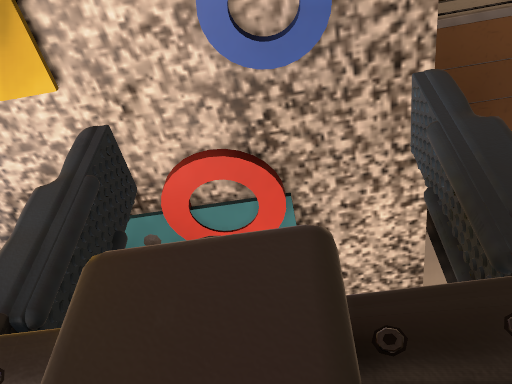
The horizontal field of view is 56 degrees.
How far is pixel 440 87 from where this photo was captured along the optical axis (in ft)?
0.432

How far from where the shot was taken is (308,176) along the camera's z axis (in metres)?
0.346

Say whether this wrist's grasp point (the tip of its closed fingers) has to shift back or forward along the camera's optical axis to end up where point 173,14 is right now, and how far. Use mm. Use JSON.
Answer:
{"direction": "forward", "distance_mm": 114}

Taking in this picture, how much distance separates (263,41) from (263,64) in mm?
14

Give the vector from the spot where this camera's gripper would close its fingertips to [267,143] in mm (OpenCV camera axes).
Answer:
(6, -15, 170)

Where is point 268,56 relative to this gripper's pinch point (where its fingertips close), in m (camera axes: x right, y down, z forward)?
(0.005, -0.061, 0.122)

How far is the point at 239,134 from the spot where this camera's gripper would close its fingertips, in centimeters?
16.7

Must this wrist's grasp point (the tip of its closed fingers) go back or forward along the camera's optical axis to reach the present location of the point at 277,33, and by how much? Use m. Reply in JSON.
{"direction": "forward", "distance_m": 0.121}

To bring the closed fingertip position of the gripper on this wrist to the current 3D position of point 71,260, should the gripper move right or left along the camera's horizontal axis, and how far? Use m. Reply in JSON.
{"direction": "left", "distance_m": 0.048}

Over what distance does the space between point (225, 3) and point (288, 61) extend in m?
0.049

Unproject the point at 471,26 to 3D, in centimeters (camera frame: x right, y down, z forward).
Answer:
(41.5, -31.9, 92.1)

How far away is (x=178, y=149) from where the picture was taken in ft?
1.085

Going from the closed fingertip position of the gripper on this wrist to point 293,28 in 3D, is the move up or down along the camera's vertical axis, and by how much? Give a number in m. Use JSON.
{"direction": "up", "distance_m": 0.073}

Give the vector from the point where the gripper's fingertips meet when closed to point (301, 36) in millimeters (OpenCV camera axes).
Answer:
(24, -70, 114)

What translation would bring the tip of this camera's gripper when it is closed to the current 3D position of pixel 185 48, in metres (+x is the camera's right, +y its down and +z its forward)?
(-0.044, -0.067, 0.127)

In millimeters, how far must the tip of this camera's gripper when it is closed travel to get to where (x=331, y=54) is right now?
151

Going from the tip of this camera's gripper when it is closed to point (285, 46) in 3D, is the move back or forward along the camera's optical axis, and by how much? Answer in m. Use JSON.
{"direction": "forward", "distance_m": 0.118}

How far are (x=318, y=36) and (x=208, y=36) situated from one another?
0.062m

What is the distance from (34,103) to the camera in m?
0.308

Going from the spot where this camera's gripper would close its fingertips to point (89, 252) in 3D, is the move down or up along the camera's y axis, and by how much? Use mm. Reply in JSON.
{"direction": "down", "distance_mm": 35}
